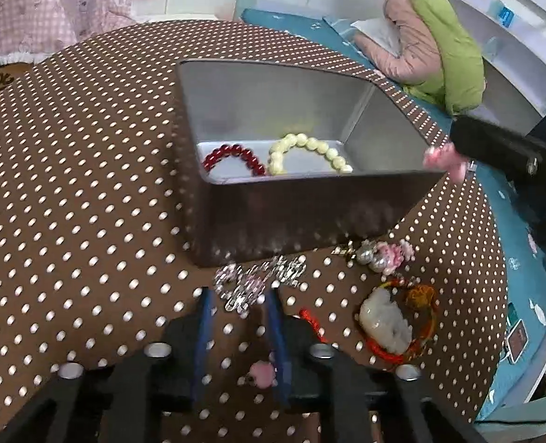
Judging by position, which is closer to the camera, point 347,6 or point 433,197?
point 433,197

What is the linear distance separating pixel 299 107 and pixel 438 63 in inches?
50.04

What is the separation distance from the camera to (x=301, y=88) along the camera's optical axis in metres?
0.180

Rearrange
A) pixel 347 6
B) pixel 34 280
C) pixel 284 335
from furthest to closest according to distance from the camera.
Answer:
pixel 347 6 > pixel 34 280 > pixel 284 335

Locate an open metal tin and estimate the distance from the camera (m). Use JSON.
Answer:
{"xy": [309, 209], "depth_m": 0.126}

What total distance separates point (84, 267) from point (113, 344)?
0.044 meters

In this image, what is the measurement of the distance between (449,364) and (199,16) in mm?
1636

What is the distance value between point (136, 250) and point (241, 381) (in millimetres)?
88

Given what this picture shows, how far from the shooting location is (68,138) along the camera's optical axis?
0.168 metres

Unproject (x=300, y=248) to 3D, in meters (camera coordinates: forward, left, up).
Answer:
(0.164, -0.016, -0.016)

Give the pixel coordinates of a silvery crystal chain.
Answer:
[258, 279]

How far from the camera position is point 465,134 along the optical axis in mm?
93

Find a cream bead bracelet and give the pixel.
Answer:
(309, 153)

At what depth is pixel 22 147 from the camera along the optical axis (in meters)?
0.151

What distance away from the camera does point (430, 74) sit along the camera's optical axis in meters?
1.048

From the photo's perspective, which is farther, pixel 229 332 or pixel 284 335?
pixel 229 332

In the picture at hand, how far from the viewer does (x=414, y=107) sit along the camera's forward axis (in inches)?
14.38

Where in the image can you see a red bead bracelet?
[234, 157]

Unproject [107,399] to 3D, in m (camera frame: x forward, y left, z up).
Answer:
(0.056, 0.043, -0.048)

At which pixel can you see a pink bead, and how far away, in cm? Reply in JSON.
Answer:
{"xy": [262, 377], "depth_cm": 12.2}

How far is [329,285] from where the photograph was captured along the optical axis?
16.5cm

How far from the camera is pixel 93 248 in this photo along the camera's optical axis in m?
0.133
